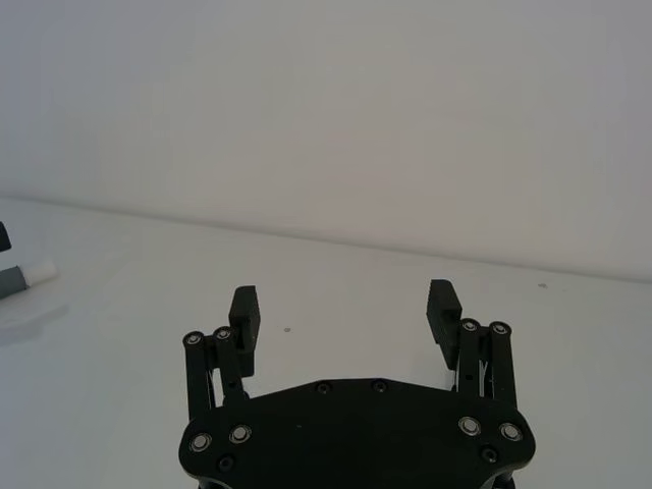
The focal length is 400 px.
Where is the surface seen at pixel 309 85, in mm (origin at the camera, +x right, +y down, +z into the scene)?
(-17, -146, 367)

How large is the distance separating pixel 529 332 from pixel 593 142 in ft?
0.540

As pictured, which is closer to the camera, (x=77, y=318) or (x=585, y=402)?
(x=585, y=402)

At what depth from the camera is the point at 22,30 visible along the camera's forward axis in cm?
40.7

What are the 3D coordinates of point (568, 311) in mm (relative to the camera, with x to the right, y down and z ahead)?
(203, 56, 334)

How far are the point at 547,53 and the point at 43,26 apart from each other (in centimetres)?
47.3

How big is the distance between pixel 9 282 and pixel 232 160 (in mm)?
230

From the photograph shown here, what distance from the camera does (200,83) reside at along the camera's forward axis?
1.291ft

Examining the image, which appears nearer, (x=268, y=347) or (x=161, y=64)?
(x=268, y=347)

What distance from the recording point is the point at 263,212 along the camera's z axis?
447 mm

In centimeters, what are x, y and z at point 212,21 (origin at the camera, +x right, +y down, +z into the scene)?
(-10.5, -20.3, 36.2)

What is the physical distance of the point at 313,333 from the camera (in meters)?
0.315

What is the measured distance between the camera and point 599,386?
10.66 inches

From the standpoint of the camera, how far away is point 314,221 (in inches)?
17.06

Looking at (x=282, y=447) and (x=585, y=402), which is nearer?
(x=282, y=447)

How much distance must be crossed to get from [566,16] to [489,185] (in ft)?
0.454

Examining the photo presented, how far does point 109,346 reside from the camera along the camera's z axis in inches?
11.40

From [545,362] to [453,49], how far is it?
9.94 inches

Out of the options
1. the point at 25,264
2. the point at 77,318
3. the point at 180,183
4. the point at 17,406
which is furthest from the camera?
the point at 180,183

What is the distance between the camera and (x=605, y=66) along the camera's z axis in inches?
11.93

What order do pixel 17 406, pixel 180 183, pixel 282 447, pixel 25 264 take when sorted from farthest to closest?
pixel 180 183 > pixel 25 264 > pixel 17 406 > pixel 282 447

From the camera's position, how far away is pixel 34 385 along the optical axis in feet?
0.828

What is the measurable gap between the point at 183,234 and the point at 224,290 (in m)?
0.120
